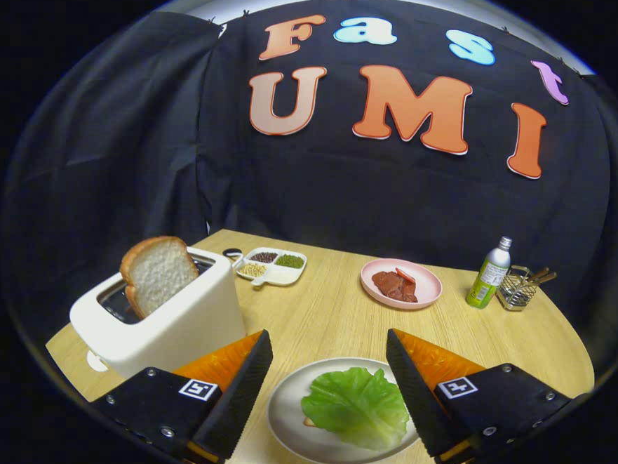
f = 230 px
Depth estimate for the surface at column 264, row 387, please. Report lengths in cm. Looks like 24.0 centimeters.
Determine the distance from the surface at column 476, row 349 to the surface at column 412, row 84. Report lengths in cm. Best guess: 83.0 centimeters.
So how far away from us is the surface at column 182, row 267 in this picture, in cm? Estimated at 23.4 centimeters.
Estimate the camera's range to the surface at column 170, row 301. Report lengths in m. Approximately 0.180 meters.
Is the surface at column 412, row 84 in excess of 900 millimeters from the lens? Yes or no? no
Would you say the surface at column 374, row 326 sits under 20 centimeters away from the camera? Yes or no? no
